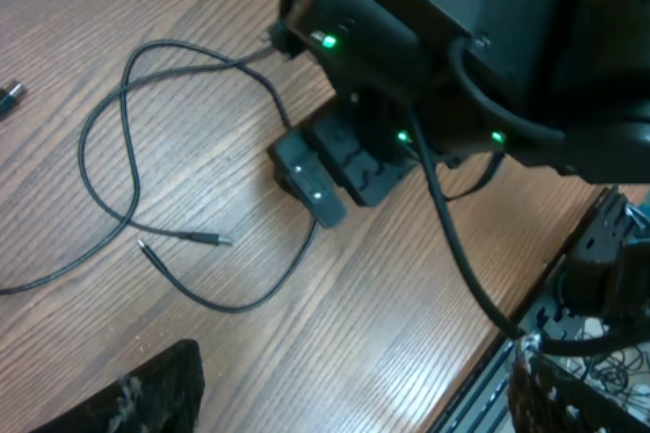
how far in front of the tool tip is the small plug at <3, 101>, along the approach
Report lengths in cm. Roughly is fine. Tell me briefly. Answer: 30 centimetres in the pointing direction.
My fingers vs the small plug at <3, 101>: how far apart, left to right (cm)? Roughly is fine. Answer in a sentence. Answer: That's 31 centimetres to the left.
